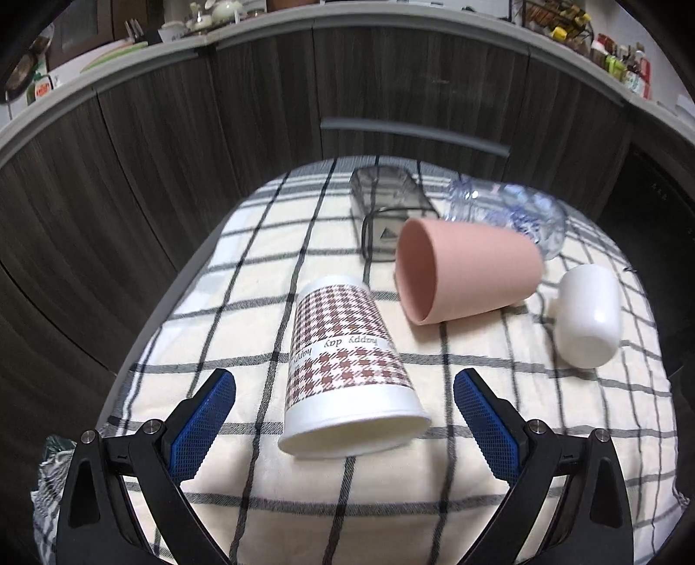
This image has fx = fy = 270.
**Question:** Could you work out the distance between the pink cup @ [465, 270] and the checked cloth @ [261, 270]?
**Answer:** 0.169 m

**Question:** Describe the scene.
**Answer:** Several cups lie on a table covered with a white cloth with dark checked lines, in what looks like a kitchen. A patterned paper cup lies between two black gripper fingers with blue pads, with pink, white and clear cups beyond it. Dark wood-grain cabinets and a pale countertop holding kitchen items curve around the background.

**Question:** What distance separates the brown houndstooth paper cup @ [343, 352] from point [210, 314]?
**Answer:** 0.143 m

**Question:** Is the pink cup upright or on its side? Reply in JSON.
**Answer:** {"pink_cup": "on its side"}

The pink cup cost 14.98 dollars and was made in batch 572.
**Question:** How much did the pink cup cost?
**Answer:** The pink cup cost 14.98 dollars.

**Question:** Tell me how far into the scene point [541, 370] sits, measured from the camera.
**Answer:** 0.161 m

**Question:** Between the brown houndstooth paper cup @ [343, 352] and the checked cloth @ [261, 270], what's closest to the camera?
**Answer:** The brown houndstooth paper cup

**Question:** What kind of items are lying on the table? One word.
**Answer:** Cups

